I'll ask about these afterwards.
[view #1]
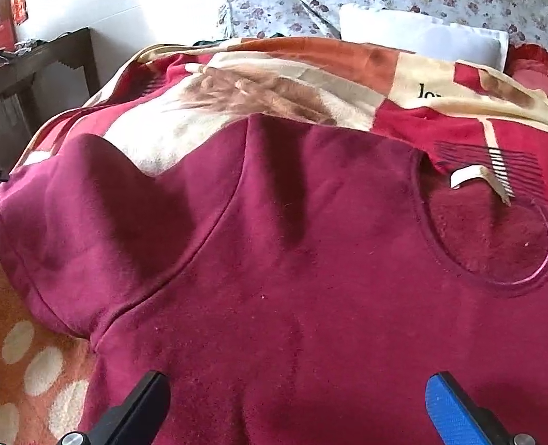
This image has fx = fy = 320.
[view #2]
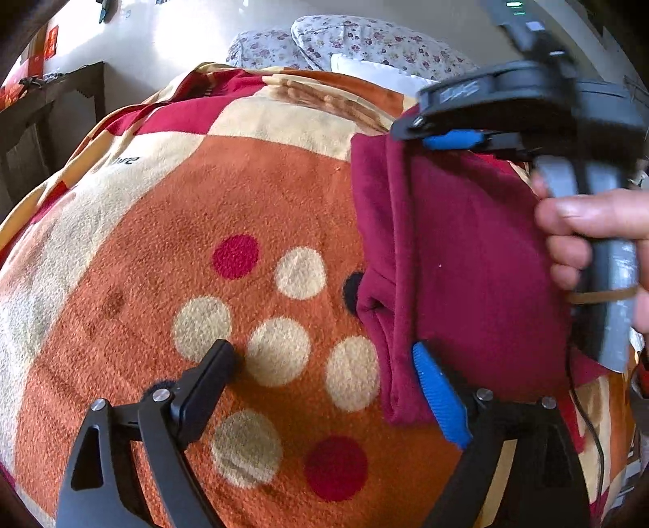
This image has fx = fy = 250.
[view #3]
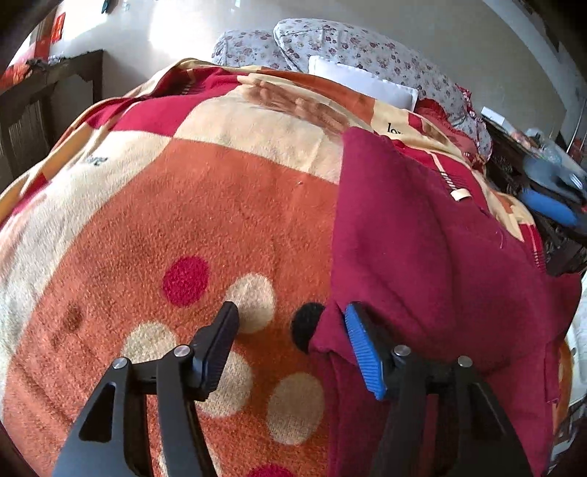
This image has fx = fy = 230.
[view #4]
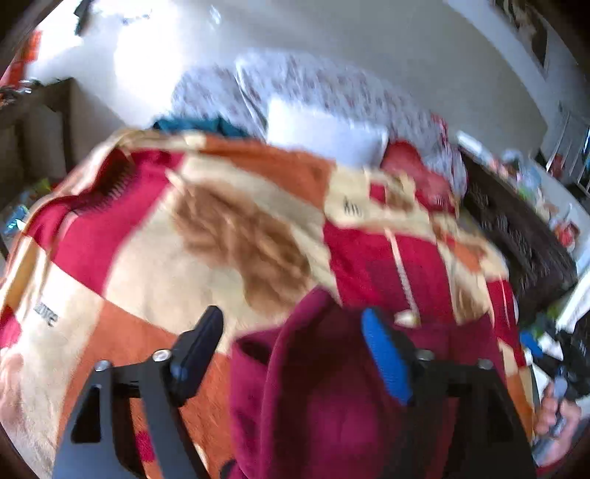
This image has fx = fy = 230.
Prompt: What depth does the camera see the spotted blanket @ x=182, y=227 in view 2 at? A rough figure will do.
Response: approx. 6 inches

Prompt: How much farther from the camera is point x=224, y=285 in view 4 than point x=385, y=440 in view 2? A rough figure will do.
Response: 4 inches

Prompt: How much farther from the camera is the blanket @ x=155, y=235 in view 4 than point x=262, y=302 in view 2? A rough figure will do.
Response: 3 inches

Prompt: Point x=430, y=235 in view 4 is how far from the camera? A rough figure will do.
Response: approx. 16 inches

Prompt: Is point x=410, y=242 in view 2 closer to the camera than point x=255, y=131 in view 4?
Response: yes

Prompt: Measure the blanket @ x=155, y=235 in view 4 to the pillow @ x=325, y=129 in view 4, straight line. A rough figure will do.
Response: approx. 23 inches

